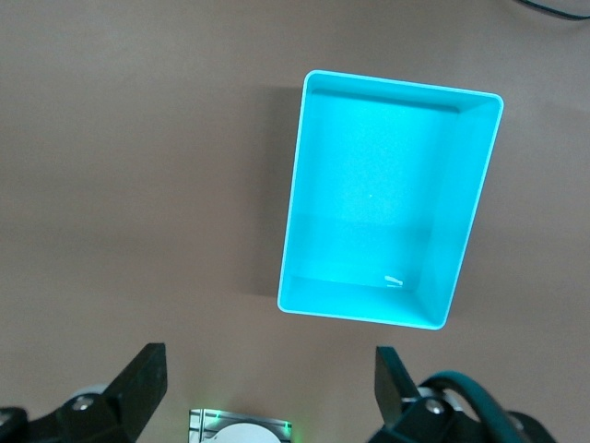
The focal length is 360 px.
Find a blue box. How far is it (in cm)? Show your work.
Position in the image: (392, 154)
Opposite edges: (291, 189), (475, 212)
Span in pixels = √((475 − 291)² + (212 − 189)²) = 185 px
Real span ≈ 26.2 cm
Depth = focal length × real span / span in pixels = 360 × 26.2 / 185 = 51.0 cm
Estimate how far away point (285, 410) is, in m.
0.68
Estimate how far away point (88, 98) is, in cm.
52.8
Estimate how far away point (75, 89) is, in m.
0.53
